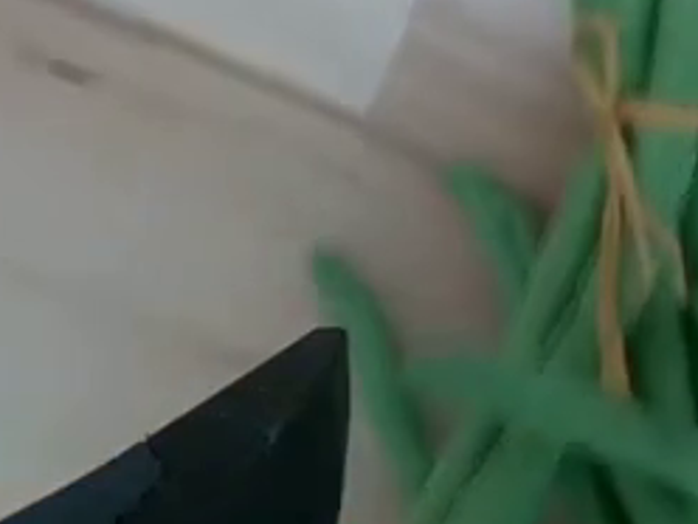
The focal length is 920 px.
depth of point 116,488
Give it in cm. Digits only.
6.7
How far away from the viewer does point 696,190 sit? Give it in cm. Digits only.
12.8
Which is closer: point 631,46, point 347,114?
point 631,46
